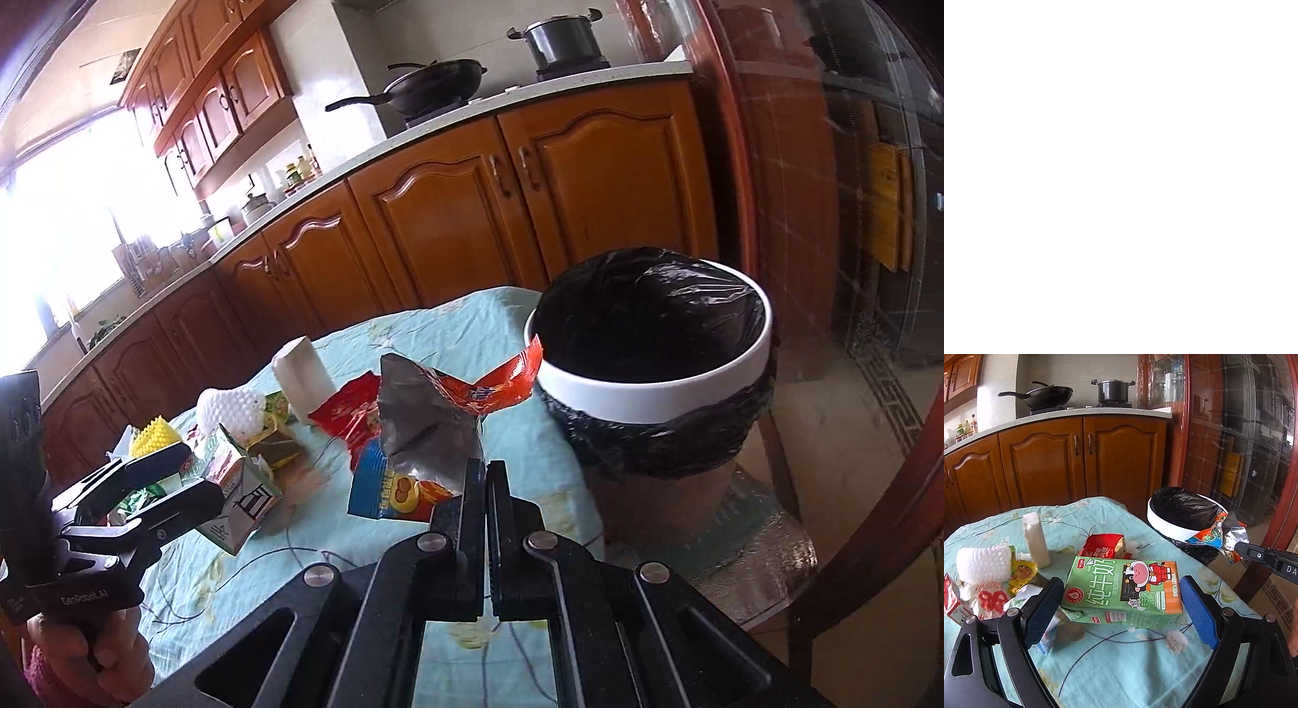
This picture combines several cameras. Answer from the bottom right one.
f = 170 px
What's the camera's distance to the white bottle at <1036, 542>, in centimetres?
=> 22.1 cm.
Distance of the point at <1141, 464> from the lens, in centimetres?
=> 88.3 cm.
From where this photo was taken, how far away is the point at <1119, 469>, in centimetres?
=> 87.2 cm.
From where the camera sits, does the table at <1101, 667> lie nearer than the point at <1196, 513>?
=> Yes.
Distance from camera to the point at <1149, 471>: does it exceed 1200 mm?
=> No.
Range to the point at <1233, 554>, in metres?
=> 0.159 m.
